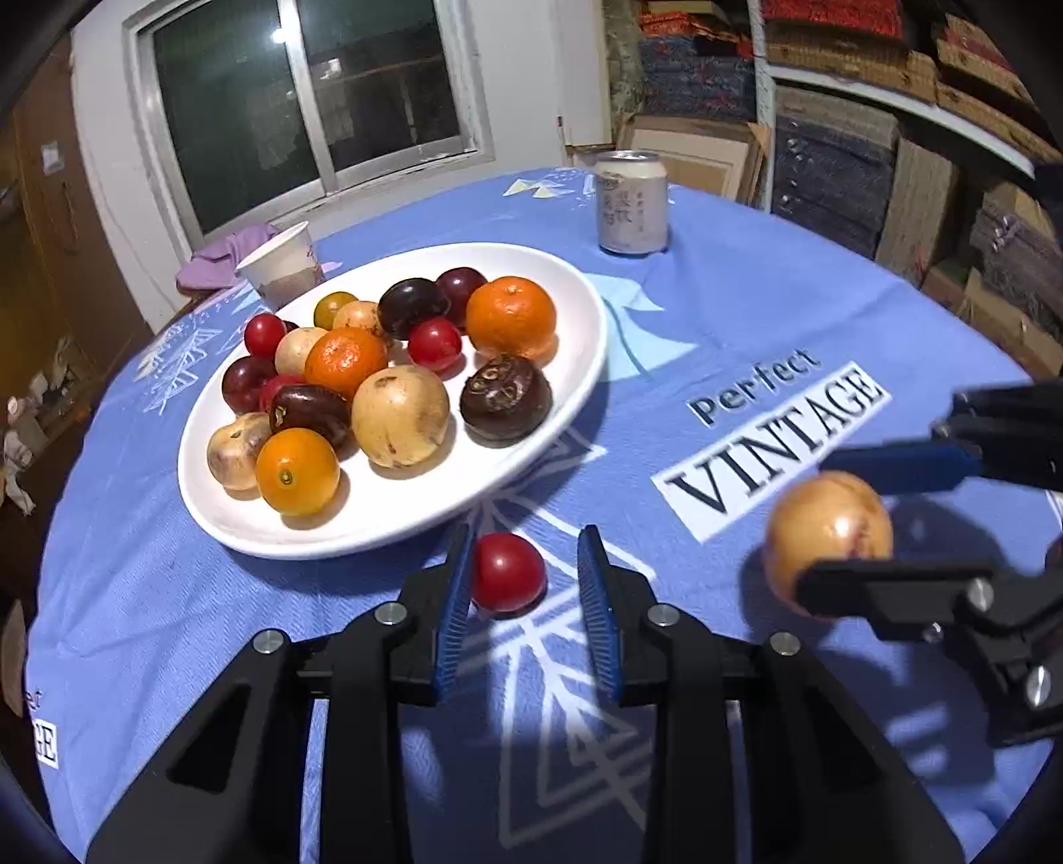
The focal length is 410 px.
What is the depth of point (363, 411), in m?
0.159
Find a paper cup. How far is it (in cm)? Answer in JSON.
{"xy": [282, 268], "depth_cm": 26.7}
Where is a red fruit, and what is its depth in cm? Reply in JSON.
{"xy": [264, 331], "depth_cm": 21.5}
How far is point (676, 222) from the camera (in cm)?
34.3
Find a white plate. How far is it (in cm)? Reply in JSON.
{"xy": [378, 508], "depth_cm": 16.5}
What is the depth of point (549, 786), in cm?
8.9
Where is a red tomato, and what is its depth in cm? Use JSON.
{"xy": [511, 568], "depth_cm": 12.4}
